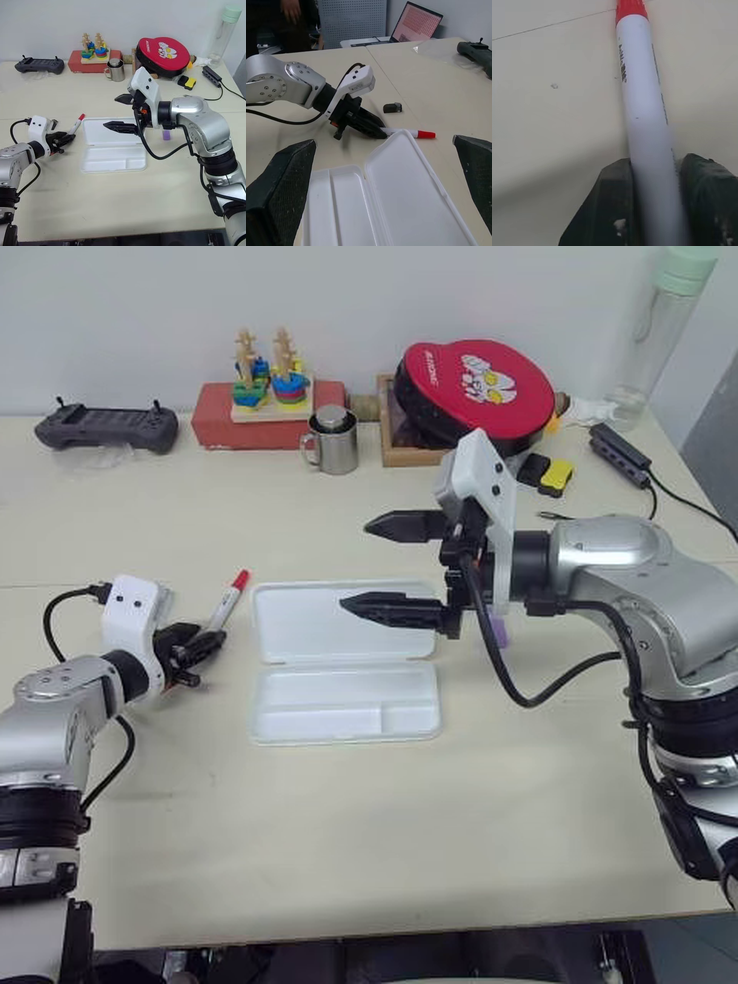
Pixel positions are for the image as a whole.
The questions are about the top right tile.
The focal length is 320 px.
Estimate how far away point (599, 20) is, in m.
0.137
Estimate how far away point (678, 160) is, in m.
0.101
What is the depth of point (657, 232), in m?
0.086
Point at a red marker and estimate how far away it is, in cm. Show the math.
Position in the image: (646, 125)
Edges: (627, 133), (668, 127)
Apparent span = sqrt((668 - 627)**2 + (133 - 127)**2) = 41 px
Physical span ~ 1.4 cm
Distance = focal length * physical span / apparent span = 320 * 1.4 / 41 = 10.9 cm
